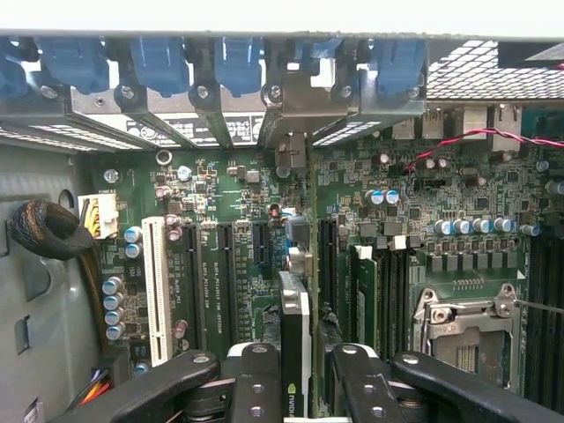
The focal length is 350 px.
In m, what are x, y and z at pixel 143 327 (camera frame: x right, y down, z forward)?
(-0.084, 0.068, 0.210)

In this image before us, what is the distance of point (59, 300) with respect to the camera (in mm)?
174

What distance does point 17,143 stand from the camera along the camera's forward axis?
139mm

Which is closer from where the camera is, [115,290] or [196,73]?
[196,73]

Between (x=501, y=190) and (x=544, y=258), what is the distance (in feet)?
0.181

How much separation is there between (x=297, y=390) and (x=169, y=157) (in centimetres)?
14.2

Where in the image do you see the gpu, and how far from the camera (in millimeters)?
(295,352), 149 millimeters

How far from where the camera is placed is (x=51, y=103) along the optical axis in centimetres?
9.4

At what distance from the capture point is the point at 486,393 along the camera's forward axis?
0.082 meters

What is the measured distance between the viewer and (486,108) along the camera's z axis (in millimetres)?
189

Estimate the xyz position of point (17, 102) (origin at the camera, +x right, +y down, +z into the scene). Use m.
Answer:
(-0.071, -0.030, 0.092)

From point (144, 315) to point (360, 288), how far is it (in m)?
0.132

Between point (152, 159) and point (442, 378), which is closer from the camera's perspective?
point (442, 378)

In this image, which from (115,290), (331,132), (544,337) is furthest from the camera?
(544,337)

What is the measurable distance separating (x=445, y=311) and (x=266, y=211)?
0.439 ft

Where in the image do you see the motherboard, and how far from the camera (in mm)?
(423, 219), 221 mm

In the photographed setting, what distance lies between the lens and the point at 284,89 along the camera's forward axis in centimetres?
9.8

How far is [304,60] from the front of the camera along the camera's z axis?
0.096 metres

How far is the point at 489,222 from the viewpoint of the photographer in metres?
0.221
